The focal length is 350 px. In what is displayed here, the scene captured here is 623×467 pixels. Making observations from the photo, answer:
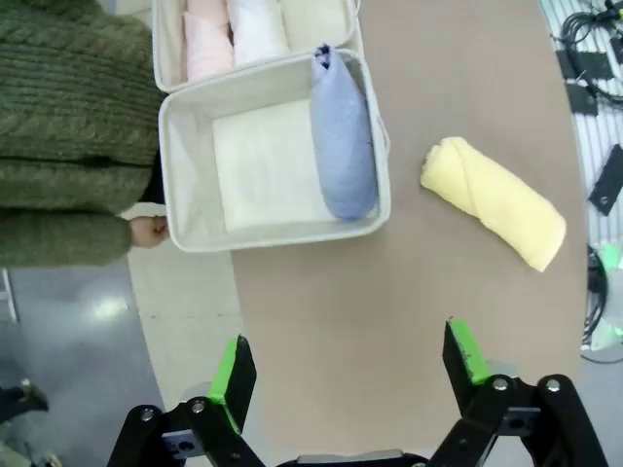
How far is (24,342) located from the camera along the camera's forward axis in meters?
2.139

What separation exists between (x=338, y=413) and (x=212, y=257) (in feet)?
3.671

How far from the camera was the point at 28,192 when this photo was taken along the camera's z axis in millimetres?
377

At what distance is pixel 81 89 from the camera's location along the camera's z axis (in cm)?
39.2

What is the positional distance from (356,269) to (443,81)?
0.323m

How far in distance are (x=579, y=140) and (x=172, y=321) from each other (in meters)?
1.780

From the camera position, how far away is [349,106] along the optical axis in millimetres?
368

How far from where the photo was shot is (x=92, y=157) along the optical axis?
0.467 m

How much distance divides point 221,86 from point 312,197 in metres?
0.215

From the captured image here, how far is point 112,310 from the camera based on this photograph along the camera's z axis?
1.780m

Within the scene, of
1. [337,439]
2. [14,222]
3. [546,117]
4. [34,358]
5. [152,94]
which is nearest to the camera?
[14,222]

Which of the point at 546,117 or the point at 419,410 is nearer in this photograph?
the point at 546,117

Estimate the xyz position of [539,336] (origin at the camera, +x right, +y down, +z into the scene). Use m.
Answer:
(0.382, 0.164, 0.481)

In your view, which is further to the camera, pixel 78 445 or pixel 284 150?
pixel 78 445

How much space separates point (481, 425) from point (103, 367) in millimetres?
2384

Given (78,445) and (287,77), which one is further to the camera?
(78,445)

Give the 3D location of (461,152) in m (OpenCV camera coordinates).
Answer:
(0.199, -0.110, 0.422)

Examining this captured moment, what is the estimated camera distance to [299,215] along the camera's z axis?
1.786 feet

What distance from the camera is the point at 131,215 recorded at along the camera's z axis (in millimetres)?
1660

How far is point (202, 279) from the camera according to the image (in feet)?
5.201

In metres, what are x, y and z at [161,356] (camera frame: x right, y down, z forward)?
(-0.799, 0.646, 1.715)

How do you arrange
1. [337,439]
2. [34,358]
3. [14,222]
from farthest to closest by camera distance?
[34,358] → [337,439] → [14,222]

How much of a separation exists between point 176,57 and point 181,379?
1.684 meters
